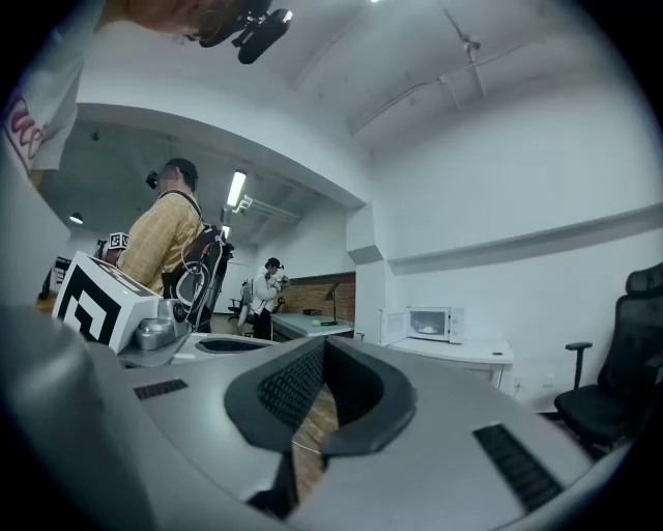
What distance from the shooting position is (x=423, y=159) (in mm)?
1408

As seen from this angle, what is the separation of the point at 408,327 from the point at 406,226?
3.189 ft

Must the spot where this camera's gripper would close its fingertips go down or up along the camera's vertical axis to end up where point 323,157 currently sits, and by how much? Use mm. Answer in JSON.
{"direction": "up", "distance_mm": 1135}

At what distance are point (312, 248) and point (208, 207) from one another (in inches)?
127.97

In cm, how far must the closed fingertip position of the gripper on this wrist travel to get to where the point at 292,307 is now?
352.0

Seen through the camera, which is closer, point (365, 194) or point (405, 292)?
point (405, 292)

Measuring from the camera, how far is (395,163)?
1.699m

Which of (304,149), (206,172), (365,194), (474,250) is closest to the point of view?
(474,250)

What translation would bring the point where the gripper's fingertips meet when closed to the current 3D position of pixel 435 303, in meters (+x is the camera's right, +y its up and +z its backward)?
(0.985, -0.330, -1.184)

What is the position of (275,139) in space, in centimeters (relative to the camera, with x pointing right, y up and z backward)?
(-48.7, 106.3, -110.5)

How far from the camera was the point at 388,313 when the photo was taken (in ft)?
3.300

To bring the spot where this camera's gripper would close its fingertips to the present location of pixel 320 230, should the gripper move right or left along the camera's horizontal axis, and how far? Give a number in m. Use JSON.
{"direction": "left", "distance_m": 0.191}

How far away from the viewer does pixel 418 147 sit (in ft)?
4.798

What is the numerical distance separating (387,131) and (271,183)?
2.298 m

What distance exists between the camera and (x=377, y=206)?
1714 mm

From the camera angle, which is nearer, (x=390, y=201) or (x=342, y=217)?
(x=390, y=201)

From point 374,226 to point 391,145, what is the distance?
1286 mm

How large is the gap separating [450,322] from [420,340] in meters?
0.268

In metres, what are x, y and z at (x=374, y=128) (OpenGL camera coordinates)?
(0.567, 1.776, -1.654)

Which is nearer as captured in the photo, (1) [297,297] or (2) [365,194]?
(2) [365,194]

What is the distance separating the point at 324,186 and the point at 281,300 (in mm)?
2891

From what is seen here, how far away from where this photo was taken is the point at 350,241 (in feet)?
6.016

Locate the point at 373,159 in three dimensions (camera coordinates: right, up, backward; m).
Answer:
(0.610, 1.505, -1.999)

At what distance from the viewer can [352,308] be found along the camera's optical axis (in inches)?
81.10

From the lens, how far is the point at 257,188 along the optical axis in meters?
2.975

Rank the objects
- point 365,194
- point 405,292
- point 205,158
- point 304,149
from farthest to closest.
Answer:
point 205,158 > point 365,194 > point 405,292 > point 304,149

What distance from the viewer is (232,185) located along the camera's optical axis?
2.396 metres
